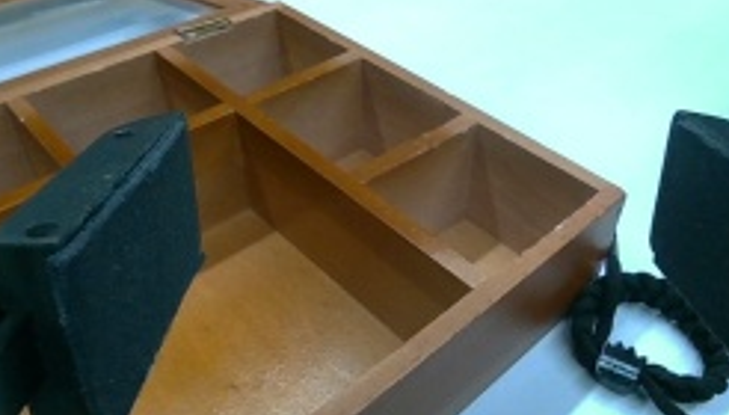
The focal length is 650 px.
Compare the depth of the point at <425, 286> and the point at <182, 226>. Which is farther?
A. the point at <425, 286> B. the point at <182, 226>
A
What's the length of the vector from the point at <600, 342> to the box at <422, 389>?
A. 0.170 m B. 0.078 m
B
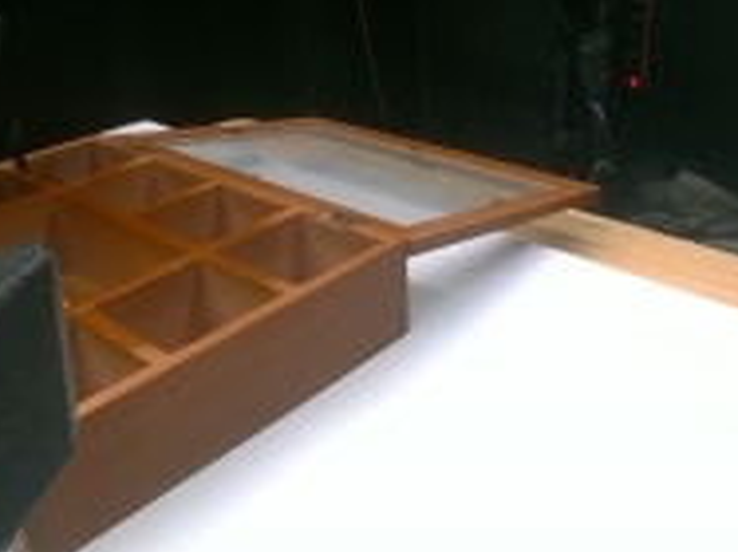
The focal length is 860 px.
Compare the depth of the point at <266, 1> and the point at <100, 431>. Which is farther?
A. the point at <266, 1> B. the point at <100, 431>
A
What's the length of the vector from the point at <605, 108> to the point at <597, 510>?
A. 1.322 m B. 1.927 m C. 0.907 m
B
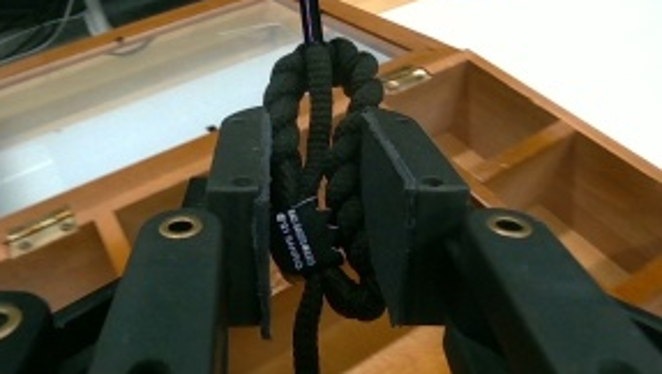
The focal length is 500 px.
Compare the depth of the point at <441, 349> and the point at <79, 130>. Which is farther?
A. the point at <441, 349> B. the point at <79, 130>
B
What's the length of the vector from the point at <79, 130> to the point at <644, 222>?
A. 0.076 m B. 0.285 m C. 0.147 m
B
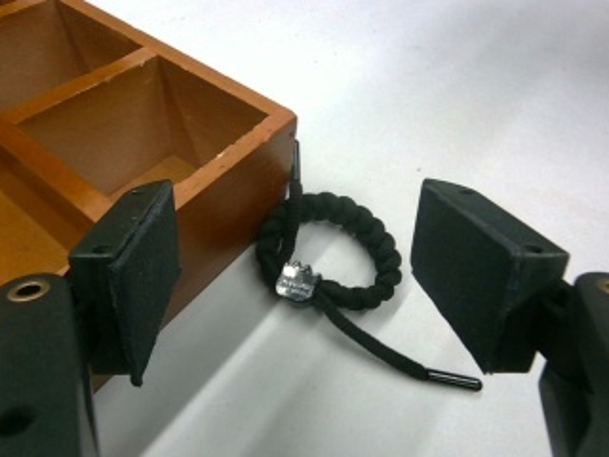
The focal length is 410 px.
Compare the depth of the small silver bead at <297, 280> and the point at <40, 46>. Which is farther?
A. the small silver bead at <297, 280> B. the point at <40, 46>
B
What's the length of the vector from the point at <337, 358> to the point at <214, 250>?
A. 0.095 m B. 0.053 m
B
